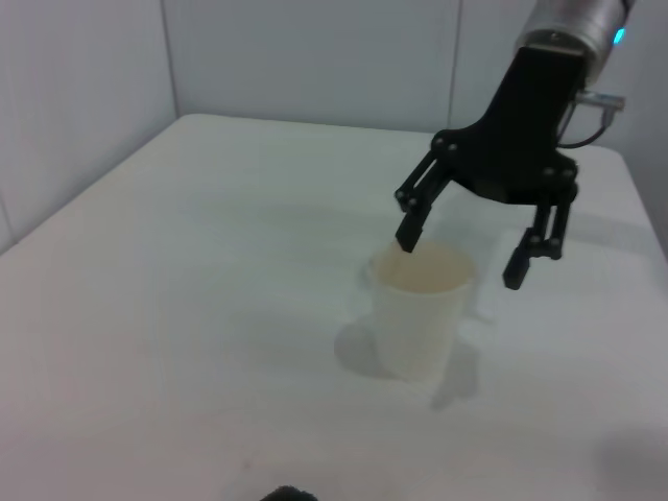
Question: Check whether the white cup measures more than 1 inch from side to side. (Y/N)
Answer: Y.

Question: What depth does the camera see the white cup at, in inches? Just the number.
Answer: 16.2

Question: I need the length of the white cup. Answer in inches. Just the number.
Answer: 3.8

